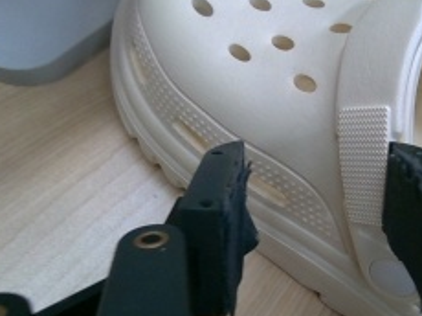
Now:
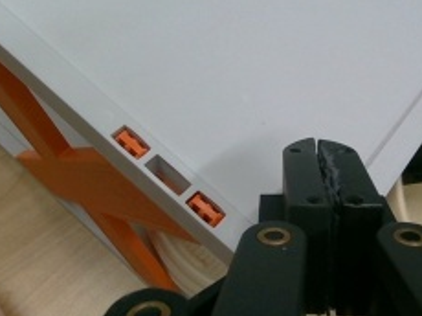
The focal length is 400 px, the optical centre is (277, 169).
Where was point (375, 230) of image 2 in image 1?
on the gripper
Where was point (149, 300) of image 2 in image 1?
on the gripper
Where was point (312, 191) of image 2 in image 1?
on the gripper
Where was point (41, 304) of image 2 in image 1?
out of view
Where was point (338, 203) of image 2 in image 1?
on the gripper
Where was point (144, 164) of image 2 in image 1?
out of view
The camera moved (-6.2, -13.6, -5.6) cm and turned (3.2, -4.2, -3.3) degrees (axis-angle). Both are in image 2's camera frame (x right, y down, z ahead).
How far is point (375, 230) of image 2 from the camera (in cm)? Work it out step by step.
In image 1: it moves with the camera, so can't triangulate
Estimated depth ≈ 7.8 cm
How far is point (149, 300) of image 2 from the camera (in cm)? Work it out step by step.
In image 1: it moves with the camera, so can't triangulate
Estimated depth ≈ 6.0 cm
